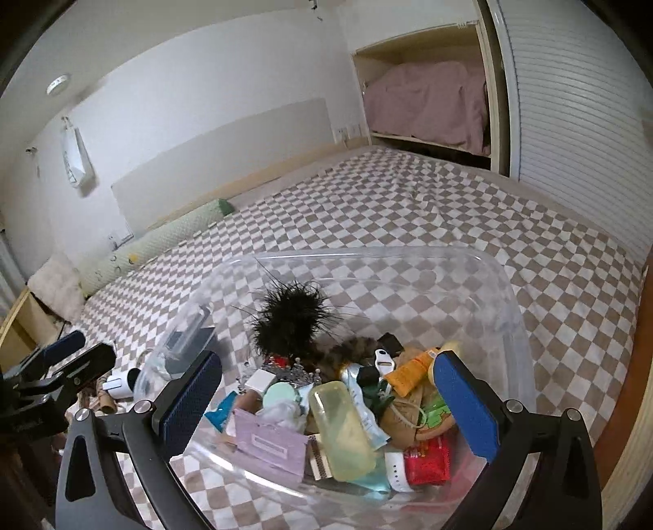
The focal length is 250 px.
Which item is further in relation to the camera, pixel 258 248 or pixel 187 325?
pixel 258 248

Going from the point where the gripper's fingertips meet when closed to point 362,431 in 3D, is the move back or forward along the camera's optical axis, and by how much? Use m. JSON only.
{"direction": "forward", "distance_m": 0.103}

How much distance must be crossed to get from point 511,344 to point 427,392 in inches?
5.83

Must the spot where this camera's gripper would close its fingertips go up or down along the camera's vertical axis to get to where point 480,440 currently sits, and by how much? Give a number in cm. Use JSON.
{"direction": "down", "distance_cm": 1.9}

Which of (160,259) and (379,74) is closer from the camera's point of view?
(160,259)

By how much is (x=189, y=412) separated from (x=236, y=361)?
42.8 cm

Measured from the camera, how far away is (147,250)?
94.1 cm

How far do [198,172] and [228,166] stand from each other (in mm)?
149

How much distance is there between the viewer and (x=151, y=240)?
3.110ft

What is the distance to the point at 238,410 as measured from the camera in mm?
248

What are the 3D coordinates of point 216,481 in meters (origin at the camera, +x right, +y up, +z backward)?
(-0.178, -0.316, -0.275)

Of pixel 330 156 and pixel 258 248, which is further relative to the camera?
pixel 330 156

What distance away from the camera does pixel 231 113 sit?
3.020ft

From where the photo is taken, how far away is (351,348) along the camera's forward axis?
0.36 meters

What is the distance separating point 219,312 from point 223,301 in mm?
17

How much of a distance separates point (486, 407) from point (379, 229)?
2.128 feet

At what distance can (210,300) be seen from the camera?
332 millimetres

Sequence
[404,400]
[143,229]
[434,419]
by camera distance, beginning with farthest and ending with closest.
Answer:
[143,229] > [404,400] > [434,419]

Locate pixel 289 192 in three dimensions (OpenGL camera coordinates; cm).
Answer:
(-17.4, 39.2, -105.6)

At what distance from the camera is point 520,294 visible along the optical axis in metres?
0.38

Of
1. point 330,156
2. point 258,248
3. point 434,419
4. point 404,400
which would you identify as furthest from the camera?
point 330,156

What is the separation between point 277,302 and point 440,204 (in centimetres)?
60.0

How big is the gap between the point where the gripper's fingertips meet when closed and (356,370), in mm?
249

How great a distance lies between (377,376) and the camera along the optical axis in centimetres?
31.1

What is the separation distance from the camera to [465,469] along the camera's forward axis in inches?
8.54

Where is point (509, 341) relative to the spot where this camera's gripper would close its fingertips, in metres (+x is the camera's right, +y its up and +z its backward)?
(0.156, -0.016, -0.045)

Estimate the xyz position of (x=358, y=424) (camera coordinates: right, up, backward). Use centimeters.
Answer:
(3.2, -15.4, -23.8)
